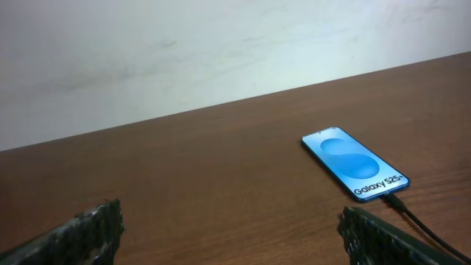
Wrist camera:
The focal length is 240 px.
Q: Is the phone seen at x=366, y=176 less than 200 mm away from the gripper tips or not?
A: no
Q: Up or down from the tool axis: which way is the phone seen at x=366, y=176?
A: down
